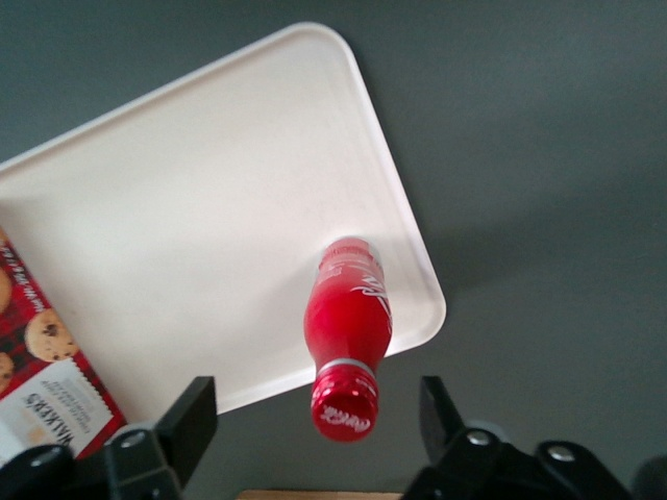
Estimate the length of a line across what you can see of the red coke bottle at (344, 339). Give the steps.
True size ≈ 4.4 cm
Endpoints: (307, 342), (391, 337)
Apparent size = √((391 - 307)² + (342 - 337)²) = 84 px
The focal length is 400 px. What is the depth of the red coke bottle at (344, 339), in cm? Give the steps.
Distance = focal length · true size / apparent size = 400 · 4.4 / 84 = 21.0 cm
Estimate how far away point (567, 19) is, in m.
0.286
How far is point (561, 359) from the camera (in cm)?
36.0
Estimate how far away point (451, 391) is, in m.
0.369
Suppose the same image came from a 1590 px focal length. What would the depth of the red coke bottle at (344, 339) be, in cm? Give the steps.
Distance = focal length · true size / apparent size = 1590 · 4.4 / 84 = 83.3 cm
